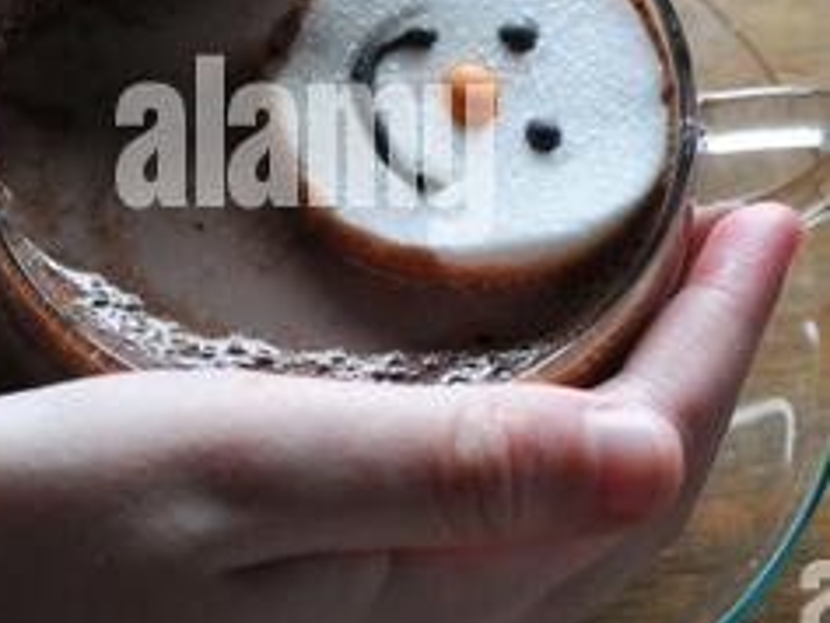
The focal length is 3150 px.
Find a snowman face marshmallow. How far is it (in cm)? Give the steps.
Position in the image: (471, 103)
Endpoints: (274, 89), (667, 117)
Apparent size = sqrt((667 - 274)^2 + (117 - 89)^2) = 394 px
Actual size ≈ 5.0 cm
Depth = focal length * actual size / apparent size = 3150 * 5.0 / 394 = 40.0 cm
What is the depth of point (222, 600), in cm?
37.3
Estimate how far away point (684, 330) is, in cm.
39.2
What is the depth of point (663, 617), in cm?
41.6
